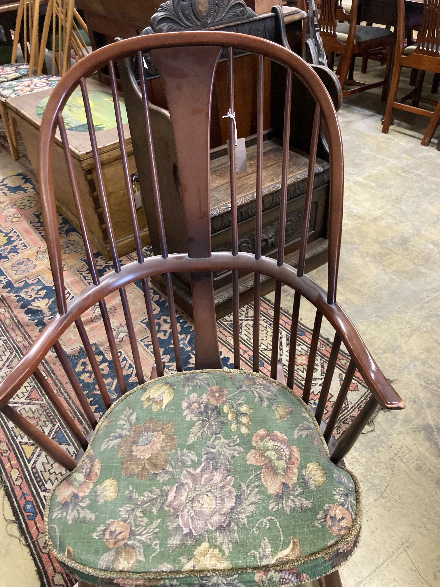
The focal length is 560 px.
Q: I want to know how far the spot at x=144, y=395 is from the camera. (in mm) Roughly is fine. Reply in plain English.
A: Roughly 1069 mm from the viewpoint.
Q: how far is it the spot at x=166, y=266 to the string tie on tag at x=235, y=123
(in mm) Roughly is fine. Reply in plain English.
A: Estimated: 294 mm.
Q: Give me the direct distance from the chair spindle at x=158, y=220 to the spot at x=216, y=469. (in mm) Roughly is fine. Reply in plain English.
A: Straight line: 461 mm.
